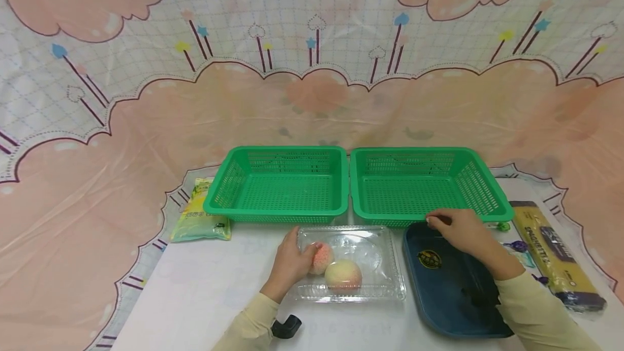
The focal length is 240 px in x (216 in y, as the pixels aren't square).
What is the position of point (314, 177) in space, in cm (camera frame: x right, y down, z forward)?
(0.7, 0.7, 76.6)

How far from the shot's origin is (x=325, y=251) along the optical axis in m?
0.517

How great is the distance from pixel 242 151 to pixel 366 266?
1.605ft

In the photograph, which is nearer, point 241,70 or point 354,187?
point 241,70

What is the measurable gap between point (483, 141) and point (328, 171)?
433 mm

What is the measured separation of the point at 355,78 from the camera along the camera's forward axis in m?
0.531

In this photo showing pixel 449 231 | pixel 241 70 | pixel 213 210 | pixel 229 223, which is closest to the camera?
pixel 449 231

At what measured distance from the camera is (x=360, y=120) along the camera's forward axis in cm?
62.8

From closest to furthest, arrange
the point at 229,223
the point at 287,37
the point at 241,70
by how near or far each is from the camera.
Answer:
the point at 287,37 → the point at 241,70 → the point at 229,223

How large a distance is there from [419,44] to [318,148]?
0.374 m

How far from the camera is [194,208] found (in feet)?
2.212

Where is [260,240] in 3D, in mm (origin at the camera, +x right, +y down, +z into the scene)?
(-131, 183, 621)

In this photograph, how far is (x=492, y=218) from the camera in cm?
53.5

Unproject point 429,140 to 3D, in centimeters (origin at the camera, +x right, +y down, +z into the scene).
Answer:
(32.4, -10.7, 66.3)

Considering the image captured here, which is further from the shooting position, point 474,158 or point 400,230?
point 474,158

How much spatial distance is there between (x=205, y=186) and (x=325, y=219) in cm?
38.3

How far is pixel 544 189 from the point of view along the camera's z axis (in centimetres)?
63.9

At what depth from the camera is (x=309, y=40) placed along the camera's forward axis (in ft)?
1.540

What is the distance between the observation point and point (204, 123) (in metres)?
0.640

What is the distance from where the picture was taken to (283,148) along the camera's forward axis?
734 mm

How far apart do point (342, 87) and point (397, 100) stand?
0.446 feet

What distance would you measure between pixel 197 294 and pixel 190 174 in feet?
1.211

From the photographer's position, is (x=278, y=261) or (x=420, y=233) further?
(x=420, y=233)
